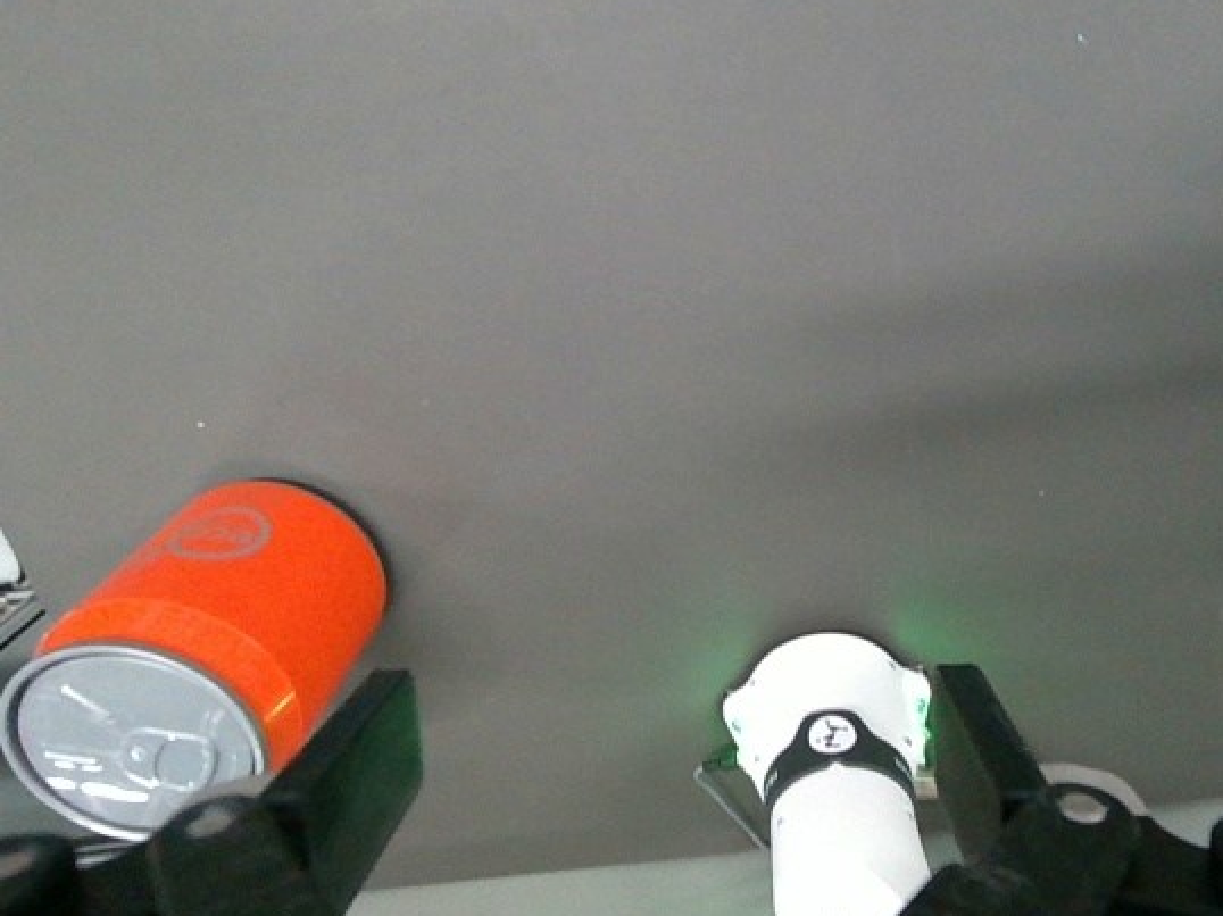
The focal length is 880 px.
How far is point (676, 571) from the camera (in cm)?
75.3
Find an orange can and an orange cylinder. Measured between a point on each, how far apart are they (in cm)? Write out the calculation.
Orange can: at (189, 676), depth ~ 54.4 cm
Orange cylinder: at (260, 589), depth ~ 60.7 cm
Gap in the image plane ~ 4.1 cm
Depth gap = 60.7 - 54.4 = 6.3 cm
Total distance = sqrt(gap in the image plane**2 + depth gap**2) = sqrt(4.1**2 + 6.3**2) = 7.5 cm
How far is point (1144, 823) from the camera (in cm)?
10.8
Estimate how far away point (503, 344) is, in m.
0.68
